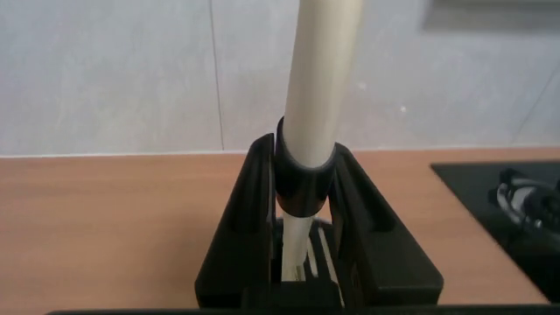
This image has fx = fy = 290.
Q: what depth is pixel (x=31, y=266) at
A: Looks like 42.3 centimetres.
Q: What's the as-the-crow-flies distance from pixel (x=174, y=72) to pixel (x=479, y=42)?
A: I'd say 69.5 centimetres.
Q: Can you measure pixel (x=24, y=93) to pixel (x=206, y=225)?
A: My estimate is 49.8 centimetres.
